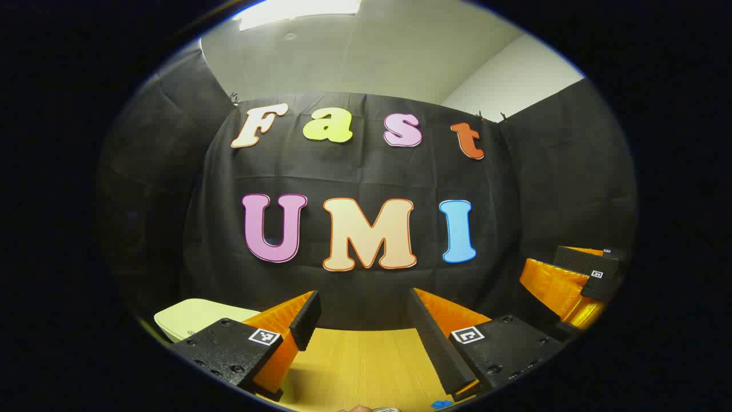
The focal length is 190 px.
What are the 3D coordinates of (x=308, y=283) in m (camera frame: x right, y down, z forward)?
(-0.216, 0.316, 0.614)

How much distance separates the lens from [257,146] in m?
0.690

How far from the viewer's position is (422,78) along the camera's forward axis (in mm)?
1606

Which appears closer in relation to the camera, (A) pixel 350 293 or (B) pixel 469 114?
(A) pixel 350 293

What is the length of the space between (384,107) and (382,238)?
0.725 metres

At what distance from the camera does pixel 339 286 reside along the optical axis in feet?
2.038

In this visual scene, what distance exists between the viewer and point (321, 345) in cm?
45.4

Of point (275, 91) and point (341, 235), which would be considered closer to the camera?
point (341, 235)

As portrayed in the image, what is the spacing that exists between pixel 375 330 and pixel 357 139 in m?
0.931

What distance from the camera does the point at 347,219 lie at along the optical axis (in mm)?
664

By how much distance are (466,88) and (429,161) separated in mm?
1681

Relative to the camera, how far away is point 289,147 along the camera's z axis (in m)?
0.703

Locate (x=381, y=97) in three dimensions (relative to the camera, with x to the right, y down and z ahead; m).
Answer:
(0.082, -0.678, 0.805)

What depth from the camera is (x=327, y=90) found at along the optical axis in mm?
1884

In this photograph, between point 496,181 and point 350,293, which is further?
point 496,181

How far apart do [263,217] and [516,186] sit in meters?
1.168

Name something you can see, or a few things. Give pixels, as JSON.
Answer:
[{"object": "desk", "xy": [354, 360]}, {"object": "small blue scrap", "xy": [440, 404]}]

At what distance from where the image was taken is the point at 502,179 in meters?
0.705
